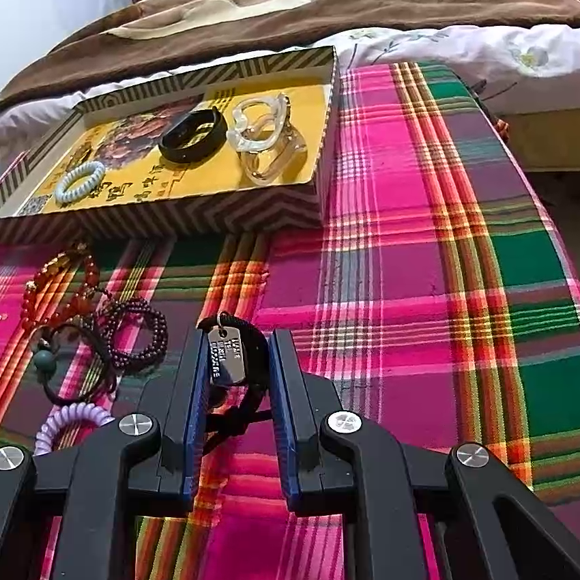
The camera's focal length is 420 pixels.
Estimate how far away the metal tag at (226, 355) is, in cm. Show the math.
Real span: about 1.7 cm
Edge pixels: (223, 327), (230, 386)
Apparent span = sqrt((230 - 223)^2 + (386 - 327)^2) = 59 px
Distance from the camera = focal length * real span / apparent span = 420 * 1.7 / 59 = 12.1 cm
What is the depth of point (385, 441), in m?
0.072
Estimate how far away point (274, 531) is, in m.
0.131
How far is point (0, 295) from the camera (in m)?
0.300
